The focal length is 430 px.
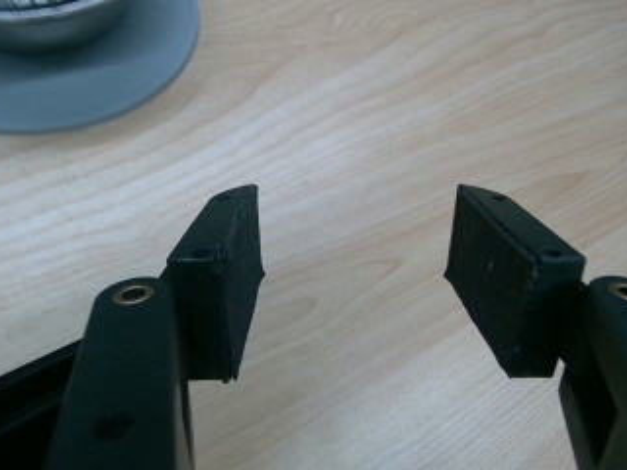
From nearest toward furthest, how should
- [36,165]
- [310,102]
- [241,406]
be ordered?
[241,406] → [36,165] → [310,102]

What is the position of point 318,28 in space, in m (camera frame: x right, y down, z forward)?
(0.003, -0.127, 0.261)

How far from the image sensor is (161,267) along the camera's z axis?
0.184 meters

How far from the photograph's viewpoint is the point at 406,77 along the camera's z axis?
0.854ft

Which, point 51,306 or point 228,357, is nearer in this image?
point 228,357

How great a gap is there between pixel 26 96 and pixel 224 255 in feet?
0.580

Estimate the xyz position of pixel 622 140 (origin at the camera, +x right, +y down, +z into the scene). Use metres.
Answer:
(0.212, -0.065, 0.280)

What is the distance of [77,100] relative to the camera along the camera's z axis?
204mm

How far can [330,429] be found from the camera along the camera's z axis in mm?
172

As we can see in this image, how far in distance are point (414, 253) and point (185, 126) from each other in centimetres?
13.1

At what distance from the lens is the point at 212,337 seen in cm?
8.2

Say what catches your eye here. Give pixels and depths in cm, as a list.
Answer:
- steel bowl [22, 20]: 16.1 cm
- grey mat [63, 83]: 20.6 cm

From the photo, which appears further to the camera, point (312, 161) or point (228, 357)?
point (312, 161)

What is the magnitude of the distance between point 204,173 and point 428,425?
15.3 cm

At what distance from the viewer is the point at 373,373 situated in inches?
7.25

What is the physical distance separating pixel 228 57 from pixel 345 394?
0.186 meters

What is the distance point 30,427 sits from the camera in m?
0.065

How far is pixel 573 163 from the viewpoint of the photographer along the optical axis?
26.1 centimetres
